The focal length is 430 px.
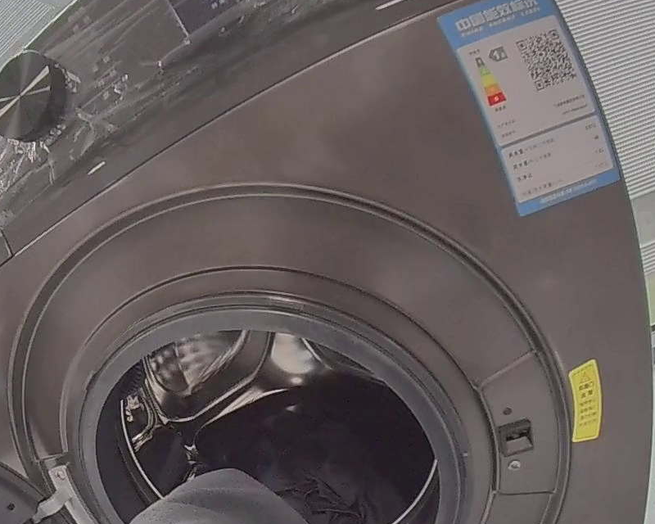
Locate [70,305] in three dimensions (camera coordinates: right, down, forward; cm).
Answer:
(-18.3, 2.6, 27.0)

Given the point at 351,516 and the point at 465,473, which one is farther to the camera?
the point at 351,516

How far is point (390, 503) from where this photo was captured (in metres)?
0.435

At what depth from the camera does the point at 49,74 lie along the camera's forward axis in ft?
0.714

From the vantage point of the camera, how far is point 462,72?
0.756ft

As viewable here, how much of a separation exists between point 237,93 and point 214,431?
524 mm

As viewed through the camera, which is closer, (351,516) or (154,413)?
(351,516)

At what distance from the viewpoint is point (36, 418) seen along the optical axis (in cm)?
29.6

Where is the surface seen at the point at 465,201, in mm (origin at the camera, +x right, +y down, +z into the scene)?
(75, -33, 244)

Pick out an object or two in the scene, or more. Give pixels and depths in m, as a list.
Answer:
- shiny drum [186, 373]: 0.600 m

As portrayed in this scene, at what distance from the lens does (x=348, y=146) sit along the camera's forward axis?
240 mm

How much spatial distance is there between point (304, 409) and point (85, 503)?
0.312m

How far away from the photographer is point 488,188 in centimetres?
24.2

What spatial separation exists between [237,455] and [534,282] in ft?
1.555

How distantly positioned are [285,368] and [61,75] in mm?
451

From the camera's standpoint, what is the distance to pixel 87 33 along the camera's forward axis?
0.746 feet

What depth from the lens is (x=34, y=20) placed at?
94.7 centimetres
